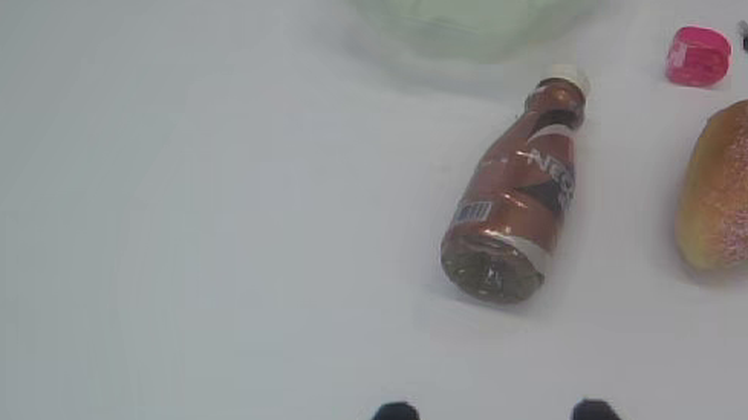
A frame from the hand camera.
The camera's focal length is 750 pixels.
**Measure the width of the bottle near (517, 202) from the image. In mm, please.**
Close to 56 millimeters.

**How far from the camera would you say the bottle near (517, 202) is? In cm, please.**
The camera is 39.0 centimeters from the bottle near (517, 202).

